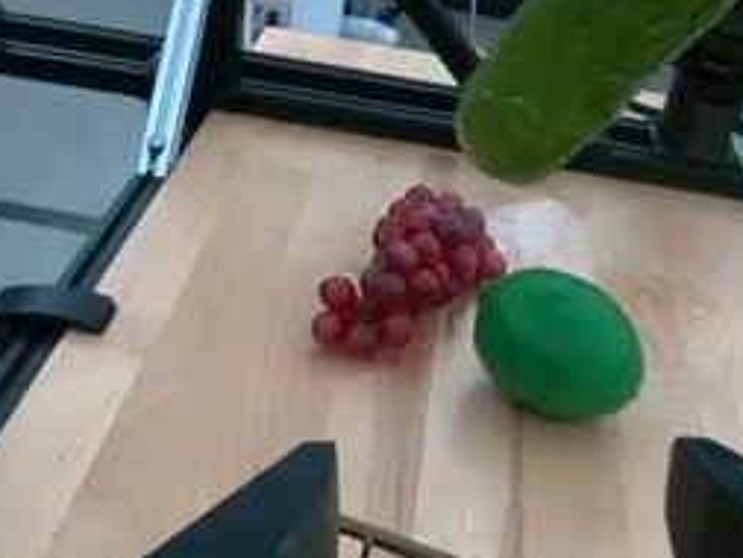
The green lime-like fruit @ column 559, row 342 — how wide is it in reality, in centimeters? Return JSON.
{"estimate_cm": 8.0}
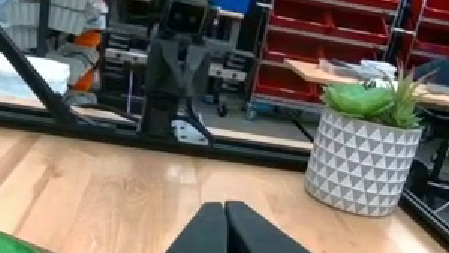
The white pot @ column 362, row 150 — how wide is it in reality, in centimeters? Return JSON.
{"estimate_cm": 12.4}
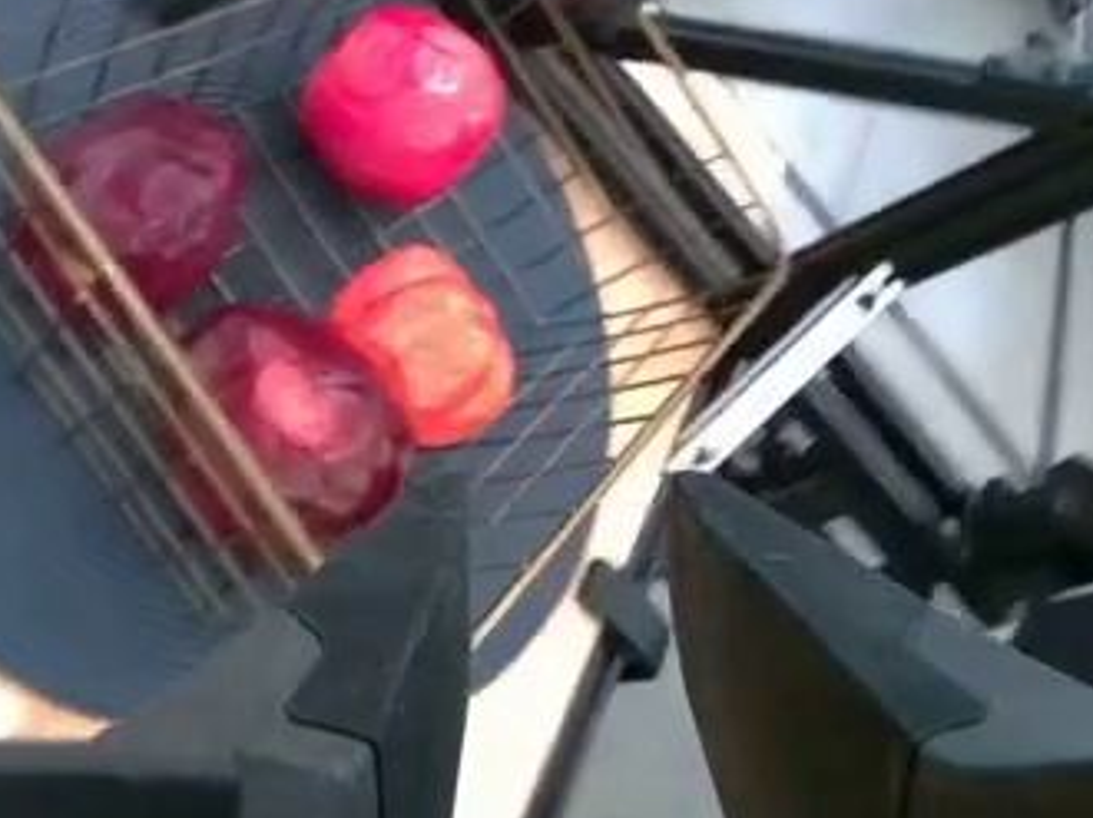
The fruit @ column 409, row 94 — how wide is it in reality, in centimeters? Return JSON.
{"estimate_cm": 8.0}
